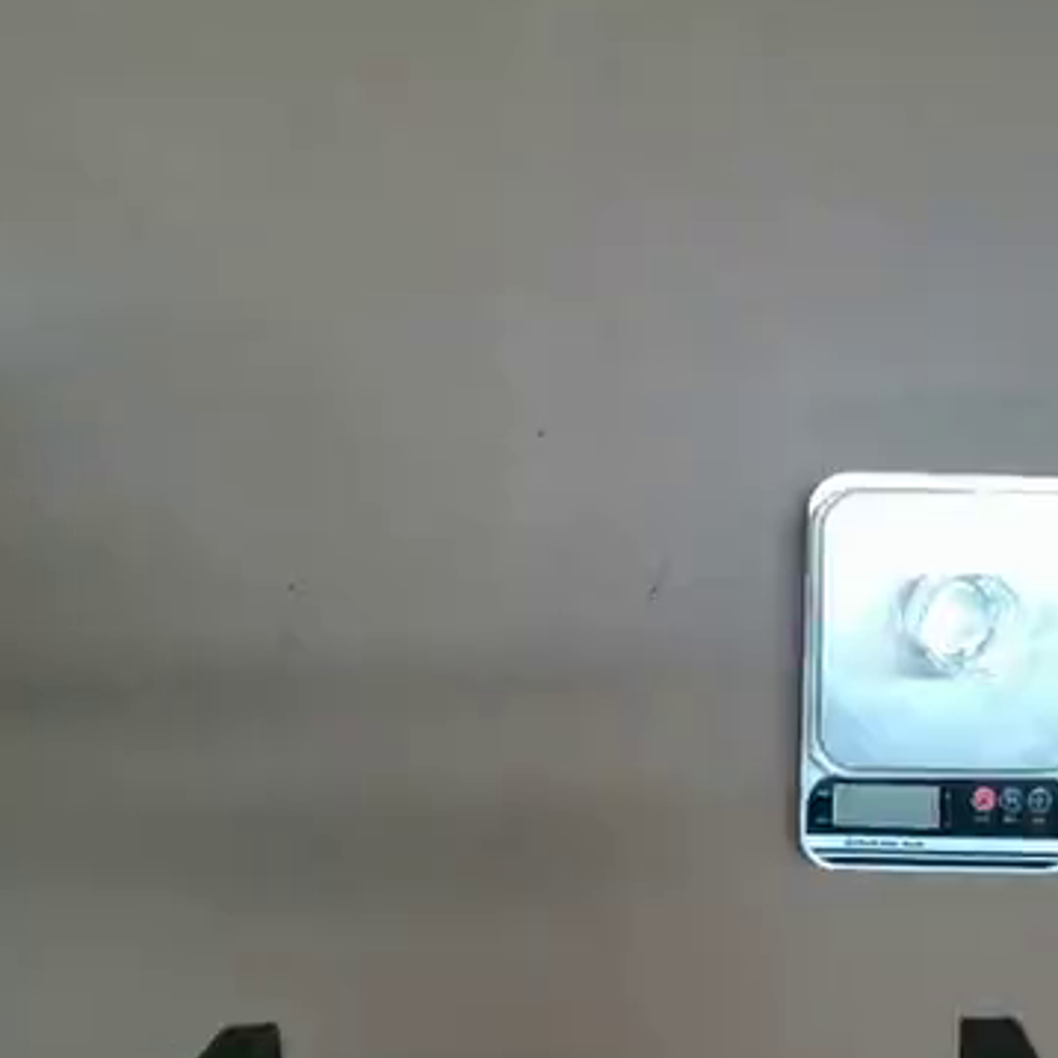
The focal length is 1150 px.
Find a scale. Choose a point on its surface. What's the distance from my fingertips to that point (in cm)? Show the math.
Where the fingertips would meet: at (632, 1026), depth ≈ 15.6 cm
Scale: at (950, 598), depth ≈ 56.2 cm
Forward = object depth - fingertip depth = 56.2 - 15.6 = 40.6 cm
Right of the fingertips ≈ 13.3 cm
Down from the fingertips ≈ -6.8 cm
Distance = √(forward² + right² + down²) = √(40.6² + 13.3² + (-6.8)²) = 43.3 cm
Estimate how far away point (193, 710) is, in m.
0.604
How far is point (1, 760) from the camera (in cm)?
60.6
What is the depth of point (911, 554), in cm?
56.2
